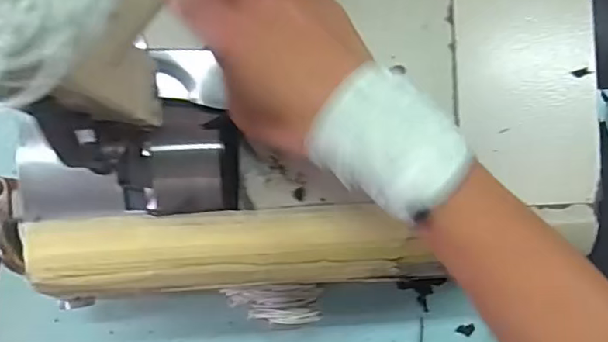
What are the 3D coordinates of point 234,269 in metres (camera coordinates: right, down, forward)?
(-0.040, 0.060, 0.339)

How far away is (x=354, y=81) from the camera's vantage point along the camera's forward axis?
10.26 inches

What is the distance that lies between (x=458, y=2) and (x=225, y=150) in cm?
16.8

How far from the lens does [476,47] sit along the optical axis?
1.084 ft

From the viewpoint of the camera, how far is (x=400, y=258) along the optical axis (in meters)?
0.33

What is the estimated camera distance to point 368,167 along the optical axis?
251 mm

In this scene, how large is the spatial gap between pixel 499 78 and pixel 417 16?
6.4cm

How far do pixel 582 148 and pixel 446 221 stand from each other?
12.6 centimetres

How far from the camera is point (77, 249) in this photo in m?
0.33

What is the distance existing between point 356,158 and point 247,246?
10.9cm

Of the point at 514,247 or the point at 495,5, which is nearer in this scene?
the point at 514,247

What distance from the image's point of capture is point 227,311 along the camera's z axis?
0.46m

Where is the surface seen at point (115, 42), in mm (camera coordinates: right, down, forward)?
(-68, -47, 219)

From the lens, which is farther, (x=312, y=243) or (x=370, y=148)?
(x=312, y=243)

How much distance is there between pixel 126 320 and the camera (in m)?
0.46

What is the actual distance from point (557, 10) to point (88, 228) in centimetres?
31.0

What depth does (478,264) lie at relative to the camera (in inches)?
9.95

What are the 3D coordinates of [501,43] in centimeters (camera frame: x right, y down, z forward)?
(12.4, -8.0, 33.0)

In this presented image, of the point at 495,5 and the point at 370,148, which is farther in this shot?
the point at 495,5

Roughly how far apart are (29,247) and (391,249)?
20.2cm

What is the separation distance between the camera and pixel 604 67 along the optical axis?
0.47 m
